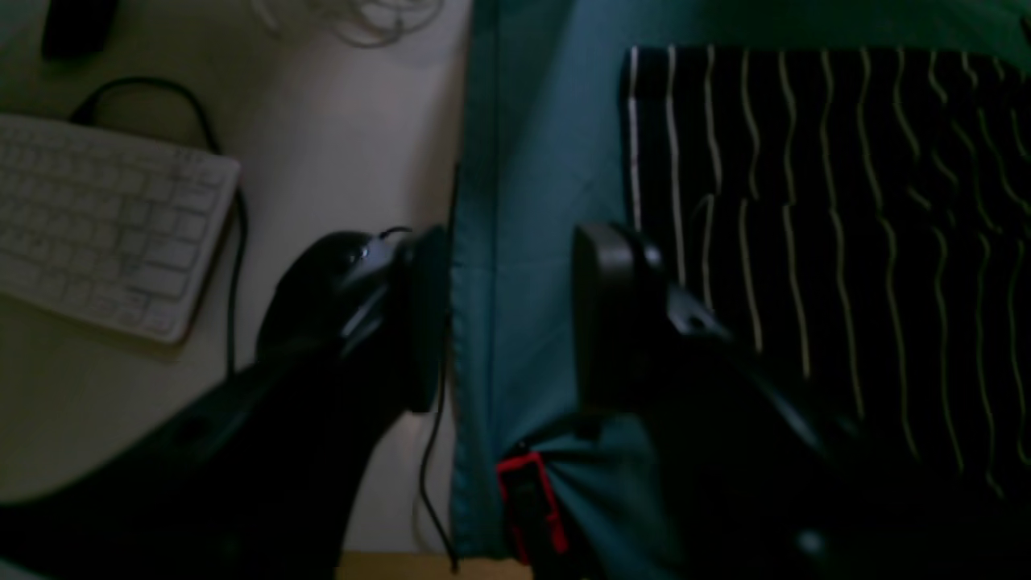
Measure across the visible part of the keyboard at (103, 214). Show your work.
True size: about 12.8 cm
Endpoints: (80, 319), (121, 135)
Apparent size = sqrt((121 - 80)^2 + (319 - 135)^2) = 189 px
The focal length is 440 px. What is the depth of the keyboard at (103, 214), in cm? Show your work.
Depth = focal length * true size / apparent size = 440 * 12.8 / 189 = 29.8 cm
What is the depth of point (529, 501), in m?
0.231
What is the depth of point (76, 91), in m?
0.323
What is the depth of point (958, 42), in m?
0.315
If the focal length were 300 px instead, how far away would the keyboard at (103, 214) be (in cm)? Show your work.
Depth = focal length * true size / apparent size = 300 * 12.8 / 189 = 20.3 cm
